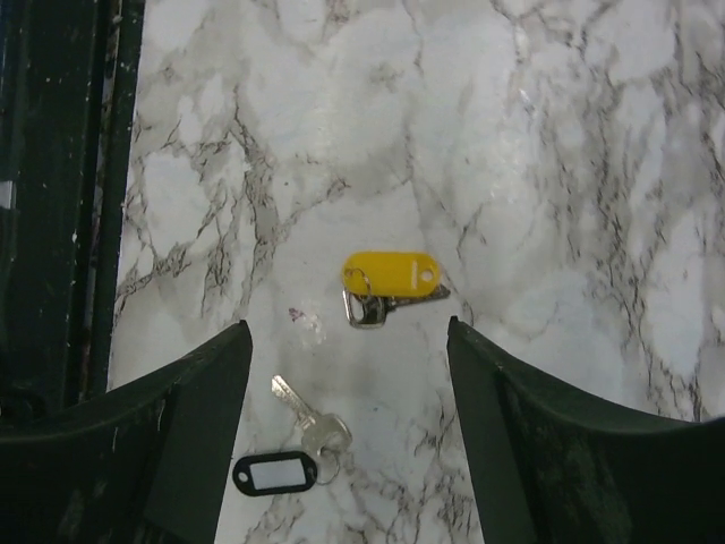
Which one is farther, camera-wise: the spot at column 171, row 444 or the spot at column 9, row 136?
The spot at column 9, row 136.
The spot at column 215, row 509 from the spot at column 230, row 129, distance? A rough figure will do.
190 mm.
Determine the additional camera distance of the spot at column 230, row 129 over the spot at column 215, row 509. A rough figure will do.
124 mm.
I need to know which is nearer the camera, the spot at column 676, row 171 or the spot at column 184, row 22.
The spot at column 676, row 171.
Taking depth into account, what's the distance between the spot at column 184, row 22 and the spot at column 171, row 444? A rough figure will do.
241 mm.
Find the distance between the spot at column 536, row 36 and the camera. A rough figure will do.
214 mm.
